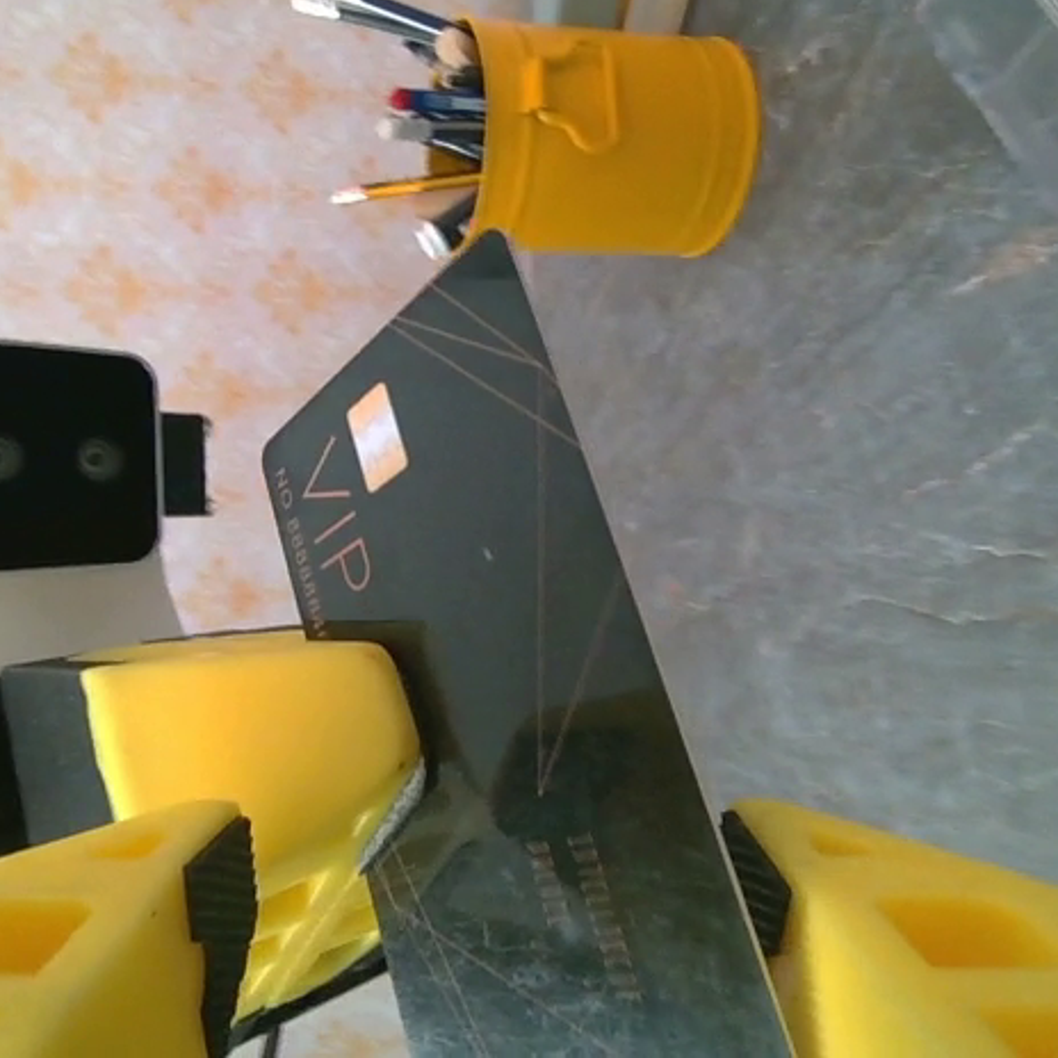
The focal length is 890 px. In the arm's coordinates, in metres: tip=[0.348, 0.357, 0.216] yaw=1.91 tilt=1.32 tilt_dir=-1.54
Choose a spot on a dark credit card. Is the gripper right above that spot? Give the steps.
Dark credit card: at (470, 605)
Spot straight below the gripper: (491, 837)
Gap right in the image ≈ -0.006 m
Gap up in the image ≈ 0.024 m
Image right, in the arm's axes = (cos(yaw), sin(yaw)) = (cos(1.91), sin(1.91)) = (-0.333, 0.943)
Image up, in the arm's axes = (-sin(yaw), cos(yaw)) = (-0.943, -0.333)
Move = gap right * image right + gap up * image up = -0.006 * (-0.333, 0.943) + 0.024 * (-0.943, -0.333) = (-0.021, -0.014) m
New position = tip + move = (0.348, 0.357) + (-0.021, -0.014) = (0.327, 0.343) m
Length of the move = sqrt((-0.021)^2 + (-0.014)^2) = 0.025 m
Lined up (within 0.02 m)? 0.025 >= 0.02, so no
